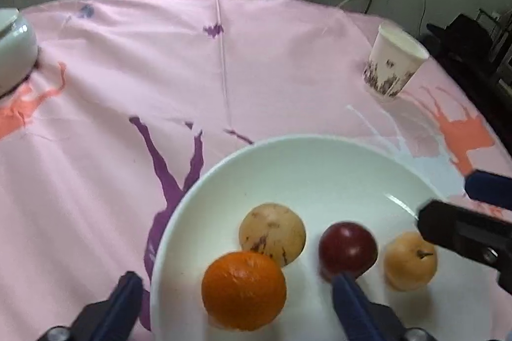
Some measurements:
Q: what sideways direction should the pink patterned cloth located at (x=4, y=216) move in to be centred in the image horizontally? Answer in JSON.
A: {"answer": "right"}
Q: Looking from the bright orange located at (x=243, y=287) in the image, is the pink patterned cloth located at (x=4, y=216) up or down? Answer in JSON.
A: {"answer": "up"}
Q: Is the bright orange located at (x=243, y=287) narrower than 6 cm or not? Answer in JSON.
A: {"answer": true}
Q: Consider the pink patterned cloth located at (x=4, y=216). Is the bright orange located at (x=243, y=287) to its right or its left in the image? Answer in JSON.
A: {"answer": "right"}
